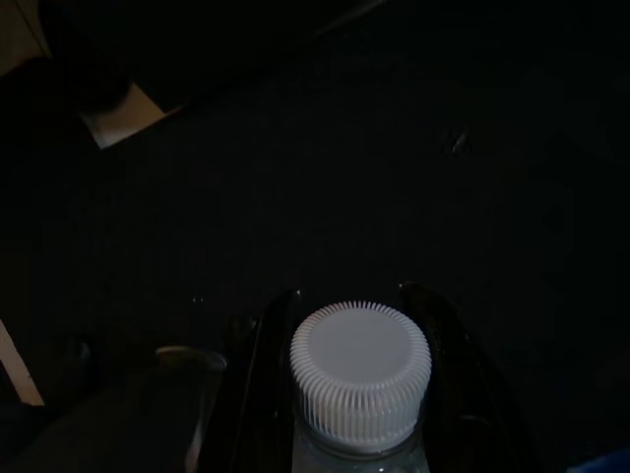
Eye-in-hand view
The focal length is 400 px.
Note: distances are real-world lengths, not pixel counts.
The distance of pixel (106, 257) from pixel (258, 146) is about 298 mm.
The actual distance between pixel (259, 161) and pixel (455, 133) is close to 311 mm.
The depth of pixel (106, 257) is 625 mm.
From the lens, pixel (242, 303) is about 610 mm away.
The estimated depth of pixel (259, 161) from the camera is 631 mm.
